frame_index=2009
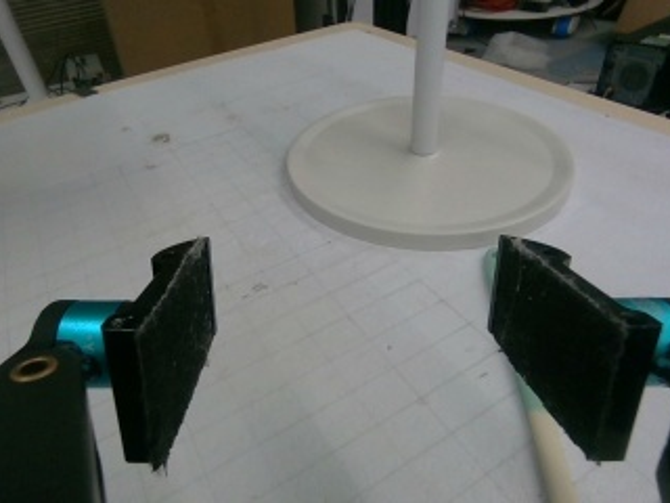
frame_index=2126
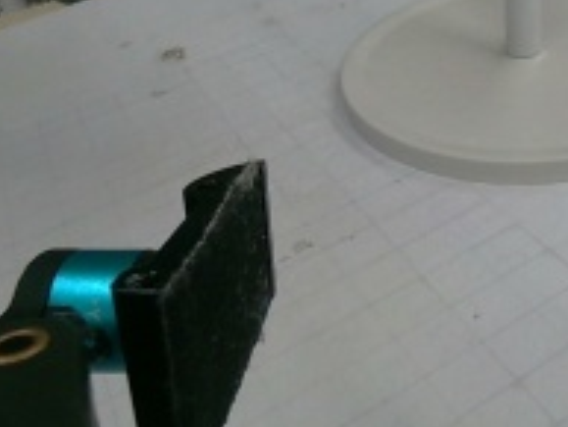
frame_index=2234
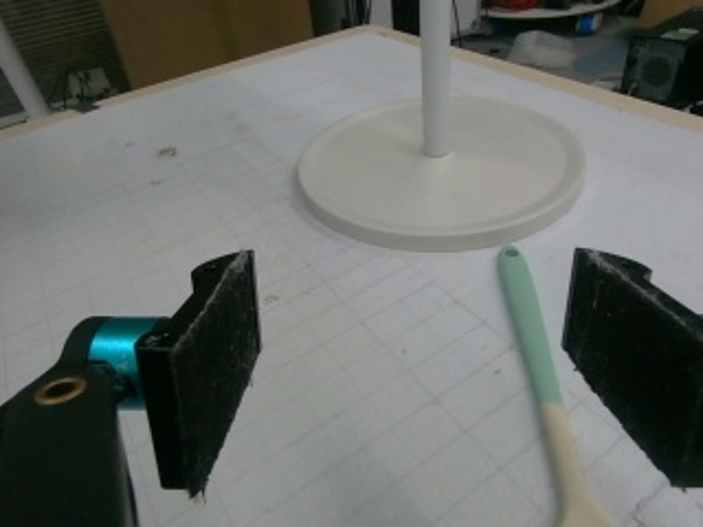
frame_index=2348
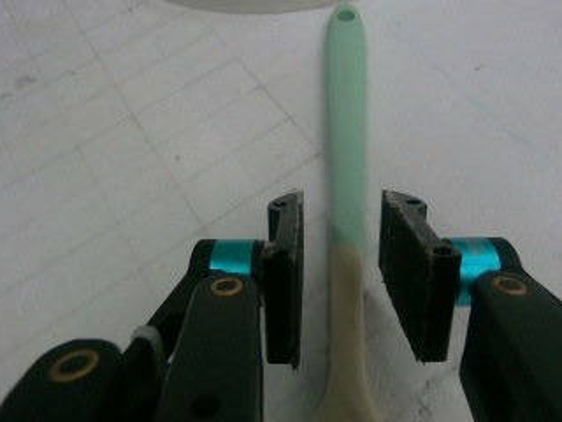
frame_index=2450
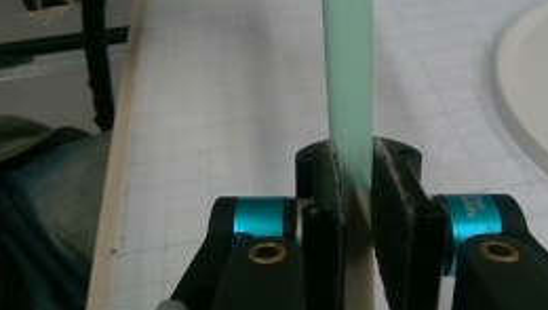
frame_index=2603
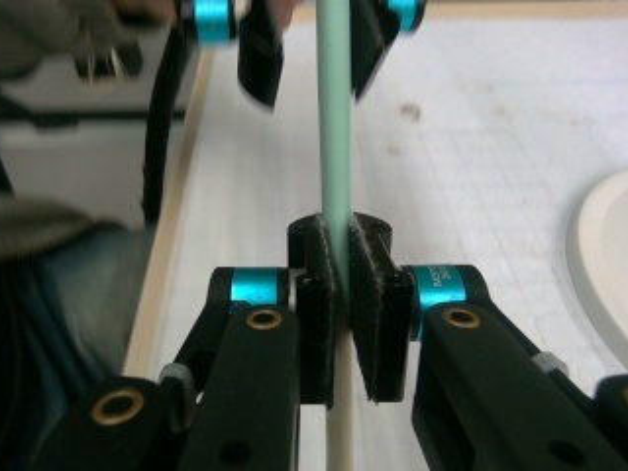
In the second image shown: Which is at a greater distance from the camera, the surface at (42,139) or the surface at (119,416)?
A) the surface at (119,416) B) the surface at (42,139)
B
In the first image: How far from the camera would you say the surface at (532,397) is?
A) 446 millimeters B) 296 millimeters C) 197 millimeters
C
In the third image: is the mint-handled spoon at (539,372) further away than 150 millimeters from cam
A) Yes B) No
A
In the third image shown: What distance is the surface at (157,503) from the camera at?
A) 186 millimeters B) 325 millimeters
A
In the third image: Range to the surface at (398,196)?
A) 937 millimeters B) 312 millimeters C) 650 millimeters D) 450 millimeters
B
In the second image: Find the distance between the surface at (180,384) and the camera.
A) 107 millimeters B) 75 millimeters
B
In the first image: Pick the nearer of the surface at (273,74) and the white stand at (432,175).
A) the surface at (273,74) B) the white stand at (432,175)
B
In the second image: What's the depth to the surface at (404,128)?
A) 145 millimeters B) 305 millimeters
B
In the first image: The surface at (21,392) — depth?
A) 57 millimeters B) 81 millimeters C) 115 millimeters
A
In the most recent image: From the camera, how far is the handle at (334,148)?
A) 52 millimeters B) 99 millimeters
B
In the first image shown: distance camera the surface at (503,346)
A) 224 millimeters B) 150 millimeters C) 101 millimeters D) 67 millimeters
C
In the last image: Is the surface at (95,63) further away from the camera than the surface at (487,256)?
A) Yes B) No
A
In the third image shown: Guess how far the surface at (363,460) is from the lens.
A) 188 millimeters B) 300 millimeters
A
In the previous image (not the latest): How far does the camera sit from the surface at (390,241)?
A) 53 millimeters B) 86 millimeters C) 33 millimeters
B
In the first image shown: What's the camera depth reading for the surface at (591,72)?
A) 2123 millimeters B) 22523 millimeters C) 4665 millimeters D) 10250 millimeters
A
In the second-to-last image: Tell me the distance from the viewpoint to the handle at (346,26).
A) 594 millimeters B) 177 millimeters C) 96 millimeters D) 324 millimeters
C
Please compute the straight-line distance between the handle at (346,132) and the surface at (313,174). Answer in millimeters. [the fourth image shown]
18 millimeters.
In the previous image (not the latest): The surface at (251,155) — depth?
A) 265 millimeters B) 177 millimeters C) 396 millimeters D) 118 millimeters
A
